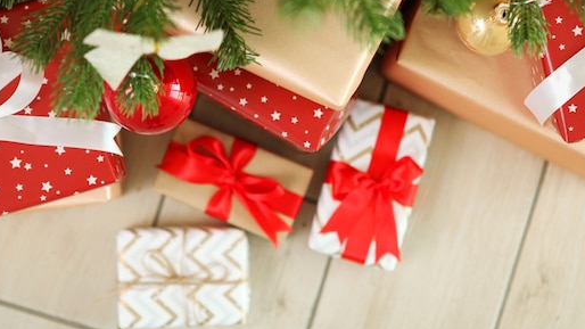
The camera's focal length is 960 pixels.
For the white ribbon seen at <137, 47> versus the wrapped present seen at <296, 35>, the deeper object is the wrapped present.
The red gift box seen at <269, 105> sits 38.0 inches from the camera.
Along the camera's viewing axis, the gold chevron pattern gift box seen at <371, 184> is 42.7 inches out.
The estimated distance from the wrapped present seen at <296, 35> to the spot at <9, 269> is 20.2 inches.
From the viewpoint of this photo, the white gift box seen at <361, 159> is 43.2 inches away.
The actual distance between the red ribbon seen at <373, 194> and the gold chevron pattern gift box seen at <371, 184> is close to 0.4 inches.
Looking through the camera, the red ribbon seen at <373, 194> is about 42.8 inches away.
